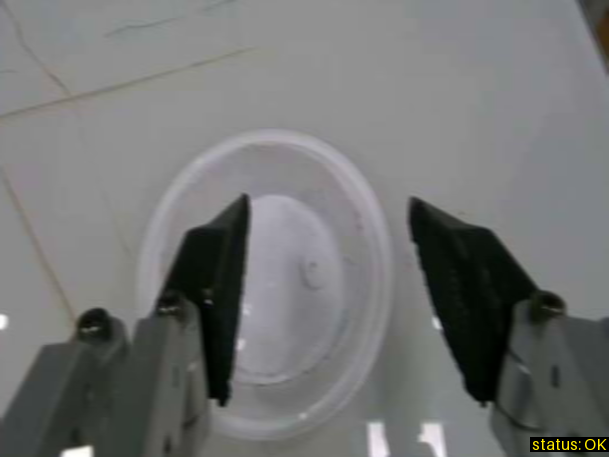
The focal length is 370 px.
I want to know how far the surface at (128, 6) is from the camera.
23.2 centimeters

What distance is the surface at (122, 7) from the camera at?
23.2 centimeters

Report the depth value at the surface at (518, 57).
20.5 centimeters

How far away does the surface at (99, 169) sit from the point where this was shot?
18.3 centimeters

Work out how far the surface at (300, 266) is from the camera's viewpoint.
16.1 centimeters

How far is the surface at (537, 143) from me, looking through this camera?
18.3 centimeters

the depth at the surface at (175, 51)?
21.4 centimeters

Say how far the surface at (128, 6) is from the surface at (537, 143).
24.7 centimeters

